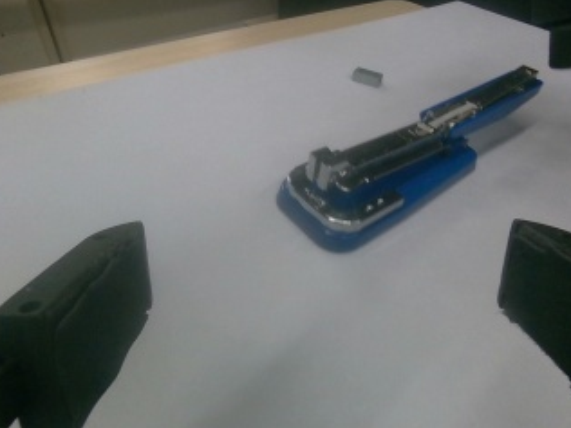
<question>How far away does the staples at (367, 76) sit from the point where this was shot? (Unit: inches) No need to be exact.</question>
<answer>About 13 inches from the camera.</answer>
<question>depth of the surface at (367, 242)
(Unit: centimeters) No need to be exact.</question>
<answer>The depth is 21 centimeters.</answer>
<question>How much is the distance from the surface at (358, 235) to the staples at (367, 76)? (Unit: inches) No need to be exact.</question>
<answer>Best guess: 7 inches.</answer>
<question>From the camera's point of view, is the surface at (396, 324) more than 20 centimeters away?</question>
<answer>no</answer>
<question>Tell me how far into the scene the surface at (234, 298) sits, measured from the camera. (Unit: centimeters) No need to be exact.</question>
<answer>Depth: 18 centimeters.</answer>
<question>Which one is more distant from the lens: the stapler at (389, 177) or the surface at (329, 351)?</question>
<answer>The stapler at (389, 177) is deeper.</answer>
